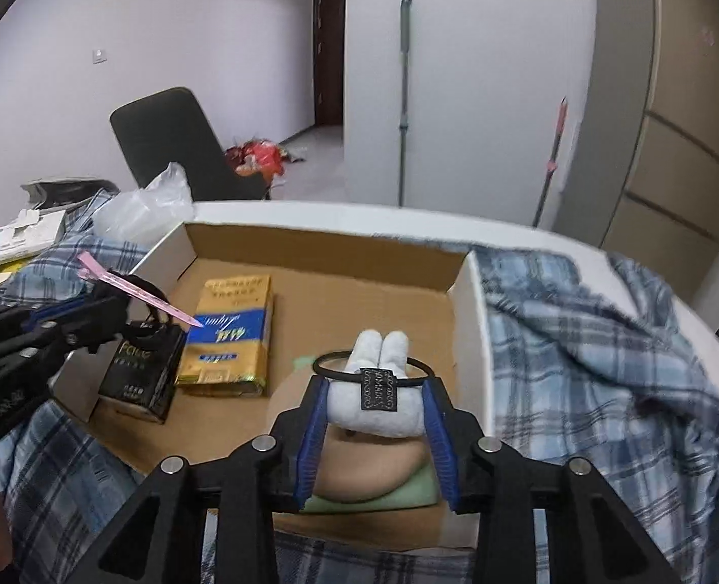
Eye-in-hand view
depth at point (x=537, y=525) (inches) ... 4
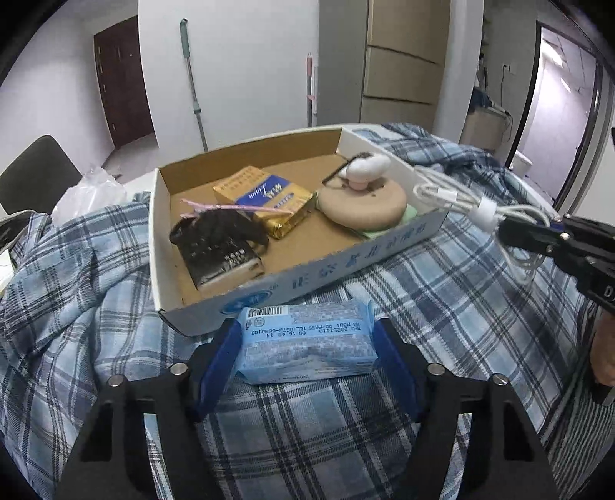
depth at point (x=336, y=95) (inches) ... 40
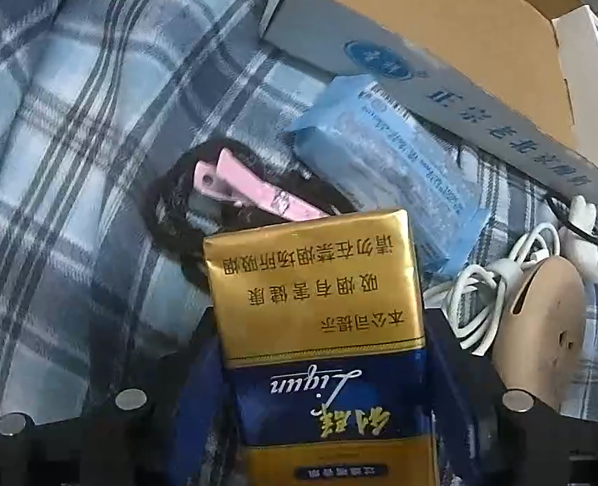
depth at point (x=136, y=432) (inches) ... 3
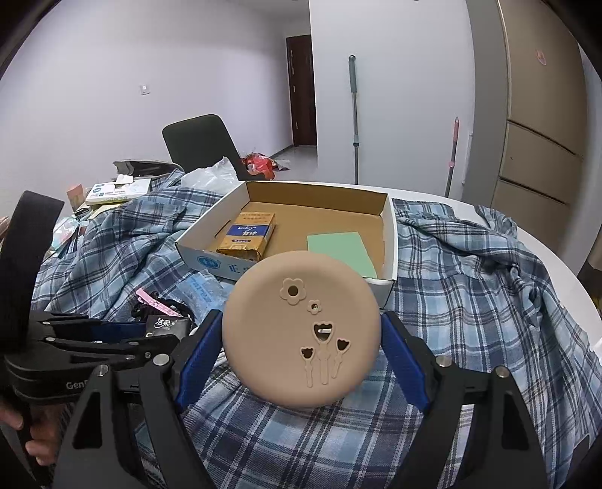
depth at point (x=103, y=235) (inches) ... 11
